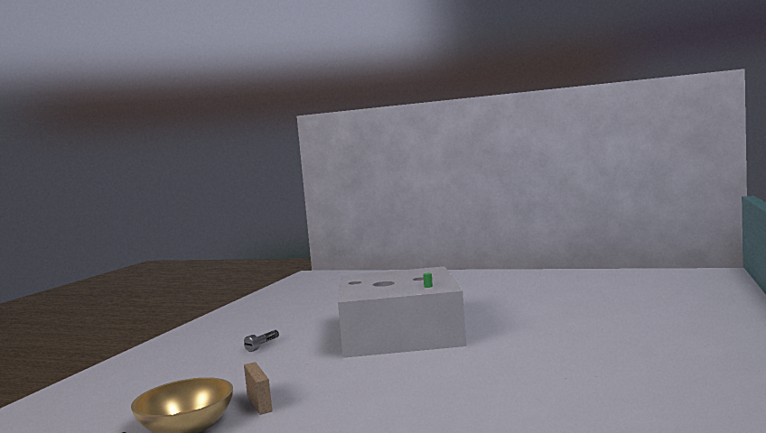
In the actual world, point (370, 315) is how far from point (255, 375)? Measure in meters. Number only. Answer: 0.195
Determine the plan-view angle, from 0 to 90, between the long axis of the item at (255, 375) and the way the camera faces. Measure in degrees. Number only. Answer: 23
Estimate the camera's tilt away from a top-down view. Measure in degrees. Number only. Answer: 83
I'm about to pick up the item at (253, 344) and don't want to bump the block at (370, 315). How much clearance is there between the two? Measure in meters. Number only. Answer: 0.096
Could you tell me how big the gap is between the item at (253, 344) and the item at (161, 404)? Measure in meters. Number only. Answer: 0.172
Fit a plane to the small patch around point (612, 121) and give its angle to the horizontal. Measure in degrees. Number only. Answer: 90
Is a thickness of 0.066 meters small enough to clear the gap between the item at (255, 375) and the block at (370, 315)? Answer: Yes
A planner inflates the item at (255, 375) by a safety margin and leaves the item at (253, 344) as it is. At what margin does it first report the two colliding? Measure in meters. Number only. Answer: 0.154
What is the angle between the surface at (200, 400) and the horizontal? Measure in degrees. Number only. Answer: 50
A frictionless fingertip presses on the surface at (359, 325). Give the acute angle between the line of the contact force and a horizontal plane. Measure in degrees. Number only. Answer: 0
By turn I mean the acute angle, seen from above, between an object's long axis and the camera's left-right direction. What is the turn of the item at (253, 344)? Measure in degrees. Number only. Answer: 53
